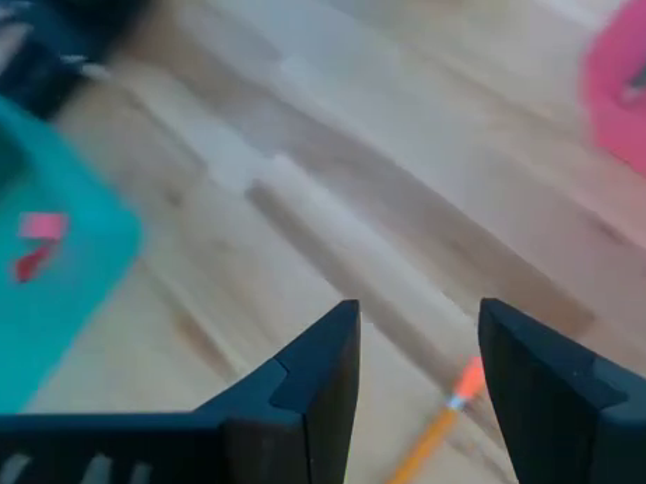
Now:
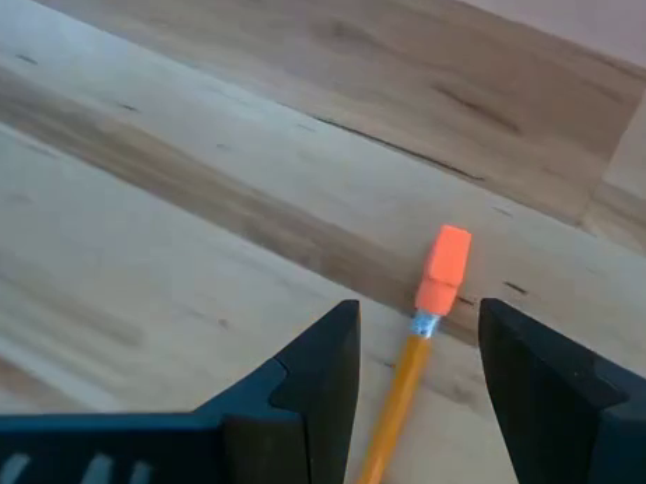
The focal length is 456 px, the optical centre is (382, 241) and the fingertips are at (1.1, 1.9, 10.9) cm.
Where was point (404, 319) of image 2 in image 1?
[445, 398]
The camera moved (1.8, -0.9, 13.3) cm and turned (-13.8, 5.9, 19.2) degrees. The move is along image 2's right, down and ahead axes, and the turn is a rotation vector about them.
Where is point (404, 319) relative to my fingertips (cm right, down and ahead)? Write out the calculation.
Same point in image 1: (445, 398)
Lens distortion: small
Corrected for the turn = (445, 398) rotated by (13.8, -5.9, -19.2) degrees = (424, 263)
Shift in y = 263 - 319 = -56 px
Pixels from centre = 263 - 241 = 22 px
Depth = (focal length * move down - pixels from centre * move ahead) / shift = (456 * (-0.9) - 22 * 13.3) / (-56) = (-410.4 - 292.6) / (-56) = -703 / (-56) = 12.6 cm
Right of the camera = (x - centre x) * depth / focal length = (404 - 382) * 12.6 / 456 = 0.6 cm
Down from the camera = (y - centre y) * depth / focal length = (319 - 241) * 12.6 / 456 = 2.2 cm
From the fingertips = (right, down, depth) - fingertips = (0.6, 2.2, 12.6) - (1.1, 1.9, 10.9) = (-0.5, 0.3, 1.7) cm
Between the fingers? maybe
